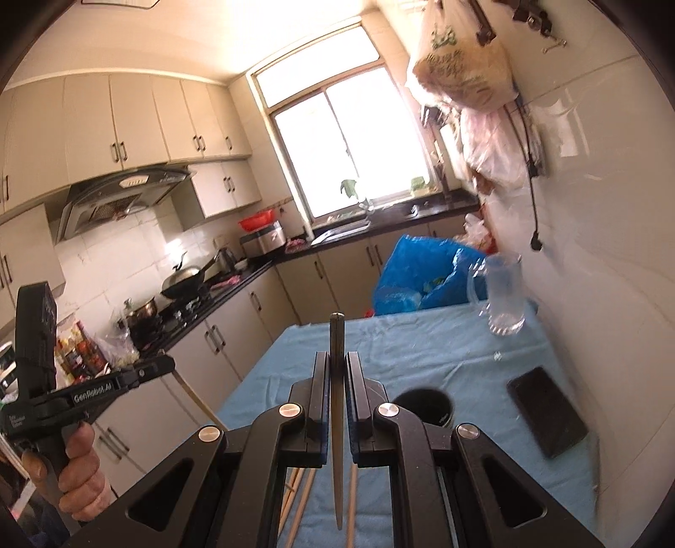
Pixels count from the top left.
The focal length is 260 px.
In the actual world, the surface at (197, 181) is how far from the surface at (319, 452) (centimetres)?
~196.6 centimetres
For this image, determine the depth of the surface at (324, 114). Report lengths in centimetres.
Depth: 184.0 centimetres.
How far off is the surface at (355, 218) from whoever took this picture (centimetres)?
About 206.7 centimetres from the camera.
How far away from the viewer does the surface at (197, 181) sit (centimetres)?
About 155.5 centimetres.
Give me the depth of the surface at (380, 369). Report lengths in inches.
19.9 inches.
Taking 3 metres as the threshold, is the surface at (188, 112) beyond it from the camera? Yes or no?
No.
